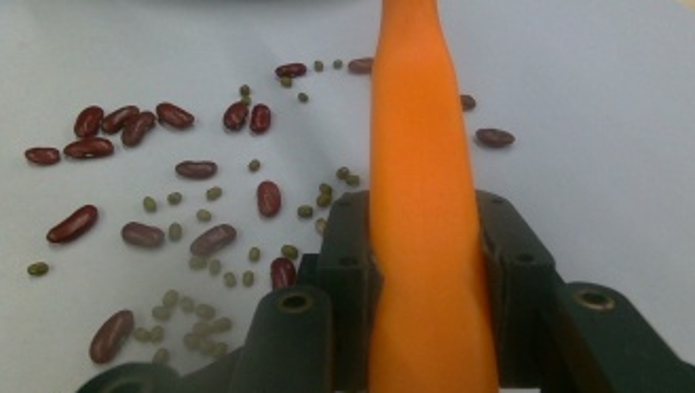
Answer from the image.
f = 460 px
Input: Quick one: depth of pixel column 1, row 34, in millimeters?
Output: 222
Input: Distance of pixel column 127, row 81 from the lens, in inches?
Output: 8.2
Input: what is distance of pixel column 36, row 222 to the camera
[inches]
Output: 6.4
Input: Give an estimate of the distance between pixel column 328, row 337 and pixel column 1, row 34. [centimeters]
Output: 24.2
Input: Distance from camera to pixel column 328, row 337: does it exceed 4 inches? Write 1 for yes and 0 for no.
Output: 0
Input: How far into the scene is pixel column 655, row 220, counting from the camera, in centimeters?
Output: 17.7
